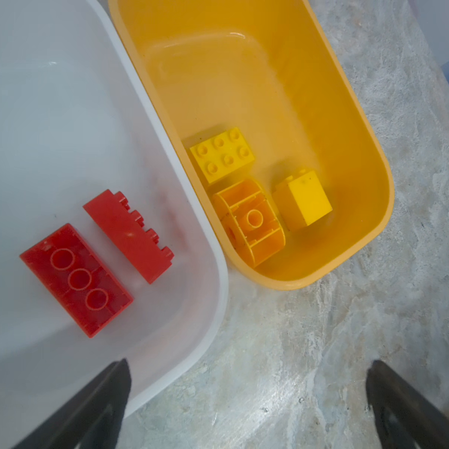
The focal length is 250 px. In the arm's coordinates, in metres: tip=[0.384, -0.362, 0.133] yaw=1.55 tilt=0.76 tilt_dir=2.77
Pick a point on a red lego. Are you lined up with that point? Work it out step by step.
Red lego: at (62, 260)
Spot straight below the gripper: (216, 349)
Error right in the picture ≈ -0.093 m
Error up in the picture ≈ 0.048 m
Picture right, in the arm's axes = (cos(yaw), sin(yaw)) = (cos(1.55), sin(1.55)) = (0.021, 1.000)
Picture up, in the arm's axes = (-sin(yaw), cos(yaw)) = (-1.000, 0.021)
Move = error right × picture right + error up × picture up = -0.093 × (0.021, 1.000) + 0.048 × (-1.000, 0.021) = (-0.050, -0.092) m
Target = tip + move = (0.384, -0.362) + (-0.050, -0.092) = (0.334, -0.454) m
Length of the move = √((-0.050)² + (-0.092)²) = 0.105 m
Lined up (within 0.02 m)? 0.105 ≥ 0.02, so no
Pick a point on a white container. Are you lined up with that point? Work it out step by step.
White container: at (27, 125)
Spot straight below the gripper: (216, 349)
Error right in the picture ≈ -0.133 m
Error up in the picture ≈ 0.142 m
Picture right, in the arm's axes = (cos(yaw), sin(yaw)) = (cos(1.55), sin(1.55)) = (0.021, 1.000)
Picture up, in the arm's axes = (-sin(yaw), cos(yaw)) = (-1.000, 0.021)
Move = error right × picture right + error up × picture up = -0.133 × (0.021, 1.000) + 0.142 × (-1.000, 0.021) = (-0.145, -0.130) m
Target = tip + move = (0.384, -0.362) + (-0.145, -0.130) = (0.239, -0.492) m
Length of the move = √((-0.145)² + (-0.130)²) = 0.195 m
Lined up (within 0.02 m)? 0.195 ≥ 0.02, so no
